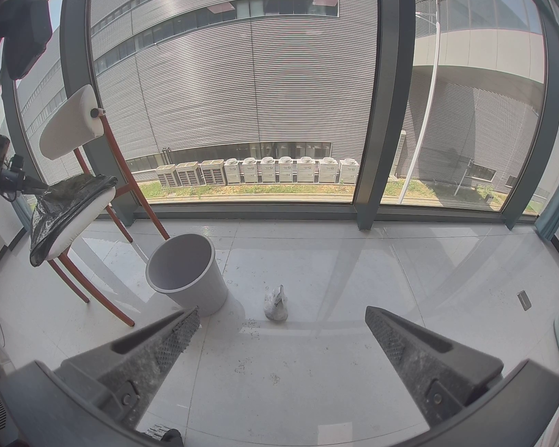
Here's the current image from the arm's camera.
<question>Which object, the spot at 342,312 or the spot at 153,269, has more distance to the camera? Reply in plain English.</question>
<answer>Given the spot at 342,312 and the spot at 153,269, the farther one from the lens is the spot at 342,312.</answer>
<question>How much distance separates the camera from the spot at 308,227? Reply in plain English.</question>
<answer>The spot at 308,227 sits 35.9 inches from the camera.</answer>
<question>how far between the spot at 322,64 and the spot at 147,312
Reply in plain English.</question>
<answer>A straight line from the spot at 322,64 to the spot at 147,312 would be 47.8 inches long.</answer>
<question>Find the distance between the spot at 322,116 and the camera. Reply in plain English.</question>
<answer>The spot at 322,116 sits 27.4 inches from the camera.</answer>
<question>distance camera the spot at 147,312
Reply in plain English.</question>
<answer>Judging by eye, the spot at 147,312 is 22.4 inches from the camera.</answer>
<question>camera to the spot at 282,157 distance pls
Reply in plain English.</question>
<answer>The spot at 282,157 lies at roughly 32.9 inches from the camera.</answer>
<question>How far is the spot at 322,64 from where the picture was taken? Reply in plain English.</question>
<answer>The spot at 322,64 is at a depth of 21.9 inches.</answer>
